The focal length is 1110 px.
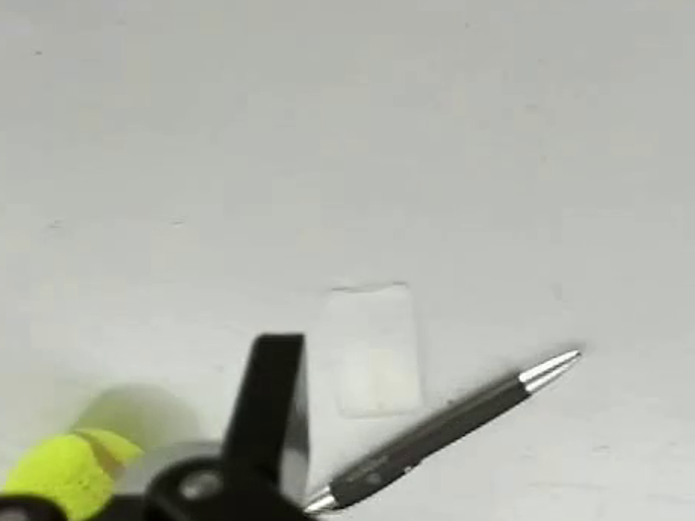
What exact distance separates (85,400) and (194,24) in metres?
0.162

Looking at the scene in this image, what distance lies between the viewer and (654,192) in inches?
16.30

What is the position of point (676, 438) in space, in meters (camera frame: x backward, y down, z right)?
(-0.429, 0.069, 0.128)

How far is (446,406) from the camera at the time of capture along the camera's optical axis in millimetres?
441

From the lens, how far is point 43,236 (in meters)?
0.459

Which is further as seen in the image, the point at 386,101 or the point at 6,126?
the point at 6,126

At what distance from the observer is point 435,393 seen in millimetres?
441

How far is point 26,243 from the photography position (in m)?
0.461

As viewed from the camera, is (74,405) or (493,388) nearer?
(493,388)

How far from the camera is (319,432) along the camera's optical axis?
1.485ft

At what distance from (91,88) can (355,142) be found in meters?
0.109

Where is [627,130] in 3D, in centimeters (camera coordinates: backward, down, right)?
(-41.2, -4.9, 10.6)

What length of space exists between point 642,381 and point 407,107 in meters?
0.140

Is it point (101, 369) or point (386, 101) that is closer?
point (386, 101)

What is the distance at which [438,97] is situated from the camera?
422mm

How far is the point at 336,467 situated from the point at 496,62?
0.573 feet

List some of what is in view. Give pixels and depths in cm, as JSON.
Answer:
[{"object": "white counter", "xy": [32, 95], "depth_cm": 45.0}]

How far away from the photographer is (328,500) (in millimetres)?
453
